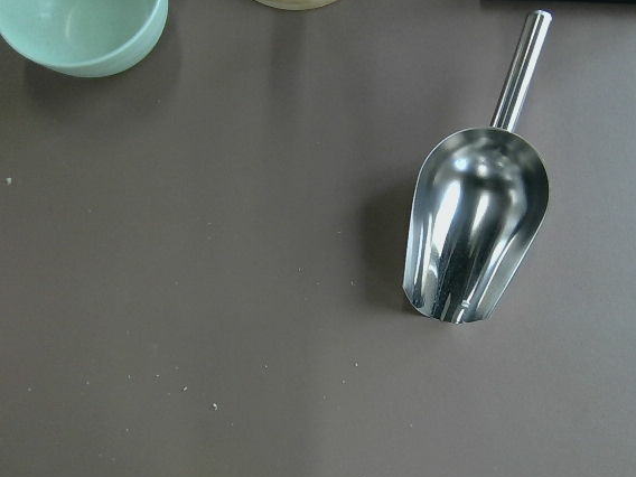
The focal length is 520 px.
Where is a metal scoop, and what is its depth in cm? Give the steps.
Position in the image: (476, 230)
Edge pixels: (432, 150), (548, 179)
Size in pixels = √((548 − 432)² + (179 − 150)²) = 120 px
Actual size ≈ 8.6 cm
Depth = focal length × actual size ÷ size in pixels = 520 × 8.6 ÷ 120 = 37.3 cm
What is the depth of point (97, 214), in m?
0.42
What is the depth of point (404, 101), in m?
0.43
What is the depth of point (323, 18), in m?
0.45
